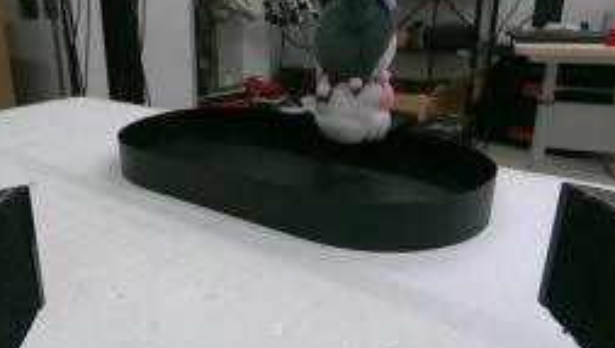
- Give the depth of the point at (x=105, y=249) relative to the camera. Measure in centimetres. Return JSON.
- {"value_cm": 28.6}
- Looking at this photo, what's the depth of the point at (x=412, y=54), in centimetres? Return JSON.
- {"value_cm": 318.9}
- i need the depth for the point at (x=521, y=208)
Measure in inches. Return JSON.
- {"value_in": 14.3}
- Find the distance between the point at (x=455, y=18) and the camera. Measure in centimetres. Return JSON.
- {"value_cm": 312.2}
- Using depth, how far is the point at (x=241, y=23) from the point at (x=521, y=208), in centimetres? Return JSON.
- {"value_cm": 292.4}
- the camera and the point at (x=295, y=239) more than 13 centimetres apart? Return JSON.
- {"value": true}
